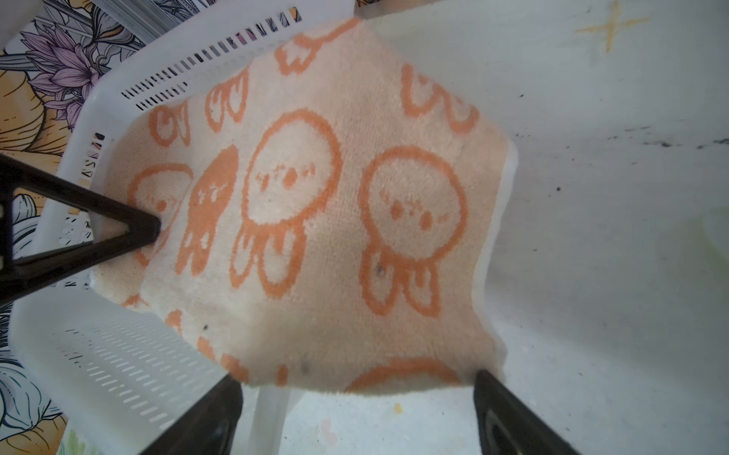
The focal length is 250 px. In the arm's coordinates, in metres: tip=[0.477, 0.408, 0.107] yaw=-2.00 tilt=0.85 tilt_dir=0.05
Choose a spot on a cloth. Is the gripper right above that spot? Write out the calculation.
Cloth: pixel (322, 179)
Going straight down, the gripper lands at: (354, 386)
Offset right in the picture ≈ -0.002 m
Offset up in the picture ≈ 0.070 m
Picture right, in the arm's axes = (cos(yaw), sin(yaw)) = (cos(-2.00), sin(-2.00)) = (-0.416, -0.909)
Picture up, in the arm's axes = (-sin(yaw), cos(yaw)) = (0.909, -0.416)
Move = offset right * picture right + offset up * picture up = -0.002 * (-0.416, -0.909) + 0.070 * (0.909, -0.416) = (0.064, -0.027) m
Goal = tip + move = (0.477, 0.408) + (0.064, -0.027) = (0.541, 0.381) m
Length of the move = sqrt(0.064^2 + (-0.027)^2) = 0.069 m
Lined up (within 0.02 m)? 0.069 >= 0.02, so no
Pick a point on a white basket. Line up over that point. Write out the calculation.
White basket: pixel (122, 375)
Going straight down, the gripper lands at: (354, 386)
Offset right in the picture ≈ -0.188 m
Offset up in the picture ≈ -0.013 m, after correcting for the viewing angle (in raw pixels, the point is above the landing spot)
Picture right, in the arm's axes = (cos(yaw), sin(yaw)) = (cos(-2.00), sin(-2.00)) = (-0.416, -0.909)
Picture up, in the arm's axes = (-sin(yaw), cos(yaw)) = (0.909, -0.416)
Move = offset right * picture right + offset up * picture up = -0.188 * (-0.416, -0.909) + (-0.013) * (0.909, -0.416) = (0.066, 0.176) m
Goal = tip + move = (0.477, 0.408) + (0.066, 0.176) = (0.543, 0.584) m
Length of the move = sqrt(0.066^2 + 0.176^2) = 0.188 m
Lined up to begin with (within 0.02 m)? 0.188 >= 0.02, so no
